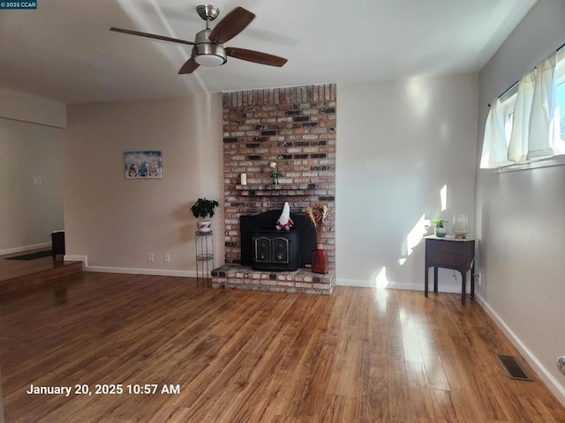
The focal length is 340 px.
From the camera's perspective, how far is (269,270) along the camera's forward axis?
14.2ft

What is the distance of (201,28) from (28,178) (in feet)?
18.2

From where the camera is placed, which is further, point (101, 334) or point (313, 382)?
point (101, 334)

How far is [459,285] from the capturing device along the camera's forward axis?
404 centimetres

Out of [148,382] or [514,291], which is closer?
[148,382]

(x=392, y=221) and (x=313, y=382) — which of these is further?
(x=392, y=221)

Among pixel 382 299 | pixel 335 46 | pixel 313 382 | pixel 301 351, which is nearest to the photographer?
pixel 313 382

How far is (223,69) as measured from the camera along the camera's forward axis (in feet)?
12.5

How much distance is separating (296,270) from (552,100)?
119 inches

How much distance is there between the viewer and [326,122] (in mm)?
4359

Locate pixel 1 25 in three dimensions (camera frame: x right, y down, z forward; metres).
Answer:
(-2.23, -1.48, 2.72)

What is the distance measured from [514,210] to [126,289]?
4.23m

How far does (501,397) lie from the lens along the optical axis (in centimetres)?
204

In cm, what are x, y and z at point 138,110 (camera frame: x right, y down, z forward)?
(-212, -148, 503)

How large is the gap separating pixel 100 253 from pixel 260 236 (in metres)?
2.77

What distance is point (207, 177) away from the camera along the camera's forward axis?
15.9 feet

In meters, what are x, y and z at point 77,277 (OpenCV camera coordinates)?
(-2.98, 0.96, 4.98)

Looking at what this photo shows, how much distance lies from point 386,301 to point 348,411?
2001mm

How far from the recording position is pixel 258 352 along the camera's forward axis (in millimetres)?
2613

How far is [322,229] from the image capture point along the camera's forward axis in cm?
436

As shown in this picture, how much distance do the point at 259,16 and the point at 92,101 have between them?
12.1ft

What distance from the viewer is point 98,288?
4.36m

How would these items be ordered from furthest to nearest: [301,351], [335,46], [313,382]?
[335,46]
[301,351]
[313,382]
